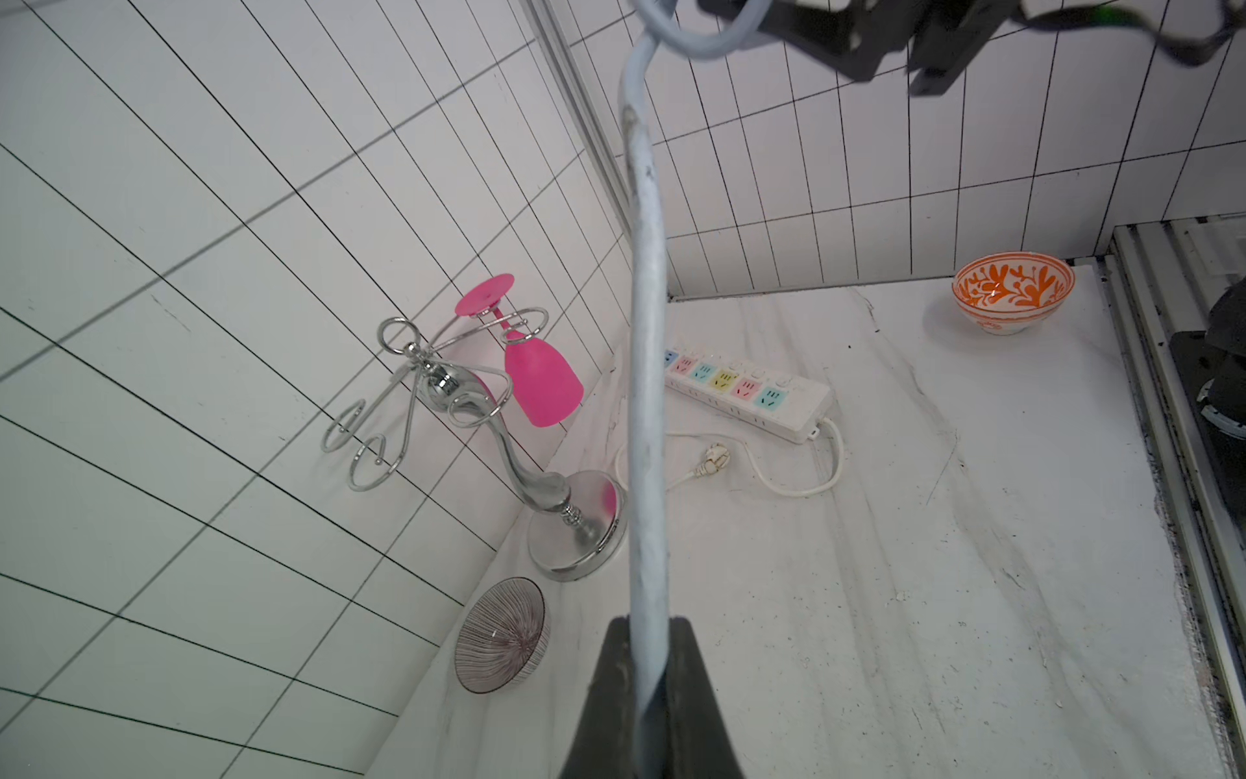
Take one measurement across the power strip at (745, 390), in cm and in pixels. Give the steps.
Actual span ≈ 8.0 cm
Opposite edges: (737, 417), (754, 364)
Apparent span = √((754 − 737)² + (417 − 364)²) = 56 px
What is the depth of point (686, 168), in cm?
73.6
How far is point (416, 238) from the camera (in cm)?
53.4
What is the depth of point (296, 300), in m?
0.44
